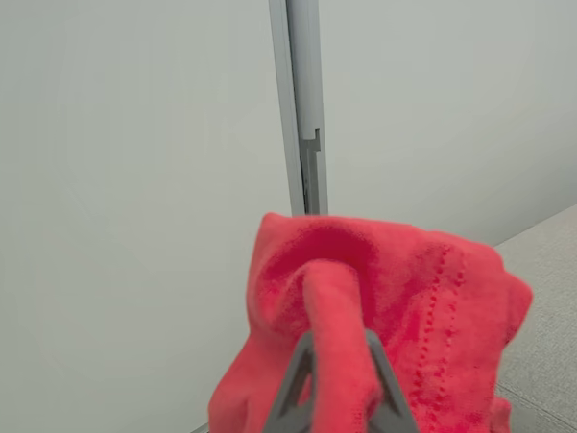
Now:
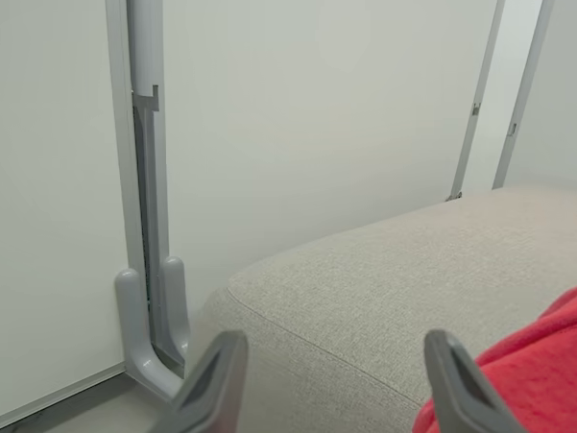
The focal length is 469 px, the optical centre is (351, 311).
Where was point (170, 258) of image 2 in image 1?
hidden
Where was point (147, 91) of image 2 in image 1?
[310, 135]
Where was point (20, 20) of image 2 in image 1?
[212, 100]
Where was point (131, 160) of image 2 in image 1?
[300, 199]
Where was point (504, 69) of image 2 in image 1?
out of view
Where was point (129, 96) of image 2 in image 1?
[296, 142]
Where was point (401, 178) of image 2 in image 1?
[544, 162]
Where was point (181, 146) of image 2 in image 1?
[340, 177]
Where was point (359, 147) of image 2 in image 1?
[500, 141]
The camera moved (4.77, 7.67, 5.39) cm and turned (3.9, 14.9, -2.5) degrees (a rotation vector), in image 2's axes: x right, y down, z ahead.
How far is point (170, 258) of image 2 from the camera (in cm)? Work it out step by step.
In image 1: hidden, so can't triangulate
Estimated depth ≈ 76.7 cm
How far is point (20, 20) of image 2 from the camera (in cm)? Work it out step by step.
In image 1: (212, 100)
Lens distortion: too large to triangulate
Estimated depth ≈ 48.7 cm
